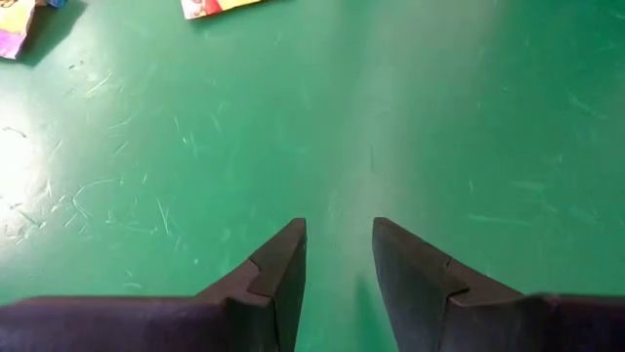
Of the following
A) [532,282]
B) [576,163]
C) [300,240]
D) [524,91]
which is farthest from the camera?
[524,91]

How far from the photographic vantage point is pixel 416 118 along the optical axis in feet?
0.57

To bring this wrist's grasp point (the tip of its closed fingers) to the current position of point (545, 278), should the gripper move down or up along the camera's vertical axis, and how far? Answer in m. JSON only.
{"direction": "down", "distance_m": 0.023}

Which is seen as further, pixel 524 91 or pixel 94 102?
pixel 94 102

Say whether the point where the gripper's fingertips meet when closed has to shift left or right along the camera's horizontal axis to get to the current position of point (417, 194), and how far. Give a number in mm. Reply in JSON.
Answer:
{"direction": "right", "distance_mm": 40}

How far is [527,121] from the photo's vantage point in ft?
0.55

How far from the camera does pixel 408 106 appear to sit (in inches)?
7.01

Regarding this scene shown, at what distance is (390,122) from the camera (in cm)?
17.4

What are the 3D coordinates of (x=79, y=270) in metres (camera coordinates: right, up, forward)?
(-0.114, -0.044, 0.151)

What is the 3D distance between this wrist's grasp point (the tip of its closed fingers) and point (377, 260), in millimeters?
15

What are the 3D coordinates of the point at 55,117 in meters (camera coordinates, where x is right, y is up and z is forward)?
(-0.161, 0.038, 0.193)

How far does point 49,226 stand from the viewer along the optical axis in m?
0.16

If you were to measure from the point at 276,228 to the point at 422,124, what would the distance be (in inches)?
3.76

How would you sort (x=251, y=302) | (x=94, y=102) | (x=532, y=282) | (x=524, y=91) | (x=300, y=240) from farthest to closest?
(x=94, y=102), (x=524, y=91), (x=532, y=282), (x=300, y=240), (x=251, y=302)

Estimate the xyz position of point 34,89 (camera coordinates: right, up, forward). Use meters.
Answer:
(-0.183, 0.059, 0.205)

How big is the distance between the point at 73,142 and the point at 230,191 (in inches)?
4.13

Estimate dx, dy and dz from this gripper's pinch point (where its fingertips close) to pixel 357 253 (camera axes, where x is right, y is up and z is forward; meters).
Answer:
(0.010, -0.015, 0.036)

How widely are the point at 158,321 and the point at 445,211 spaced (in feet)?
0.46

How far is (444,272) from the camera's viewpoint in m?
0.07

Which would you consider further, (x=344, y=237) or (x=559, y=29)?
(x=559, y=29)

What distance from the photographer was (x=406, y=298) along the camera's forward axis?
0.08 m

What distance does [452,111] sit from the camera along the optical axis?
0.571 ft

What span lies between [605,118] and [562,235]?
7.4 centimetres

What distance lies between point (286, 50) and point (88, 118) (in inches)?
5.09

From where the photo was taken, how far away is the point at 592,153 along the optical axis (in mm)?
157

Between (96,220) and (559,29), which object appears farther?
(559,29)
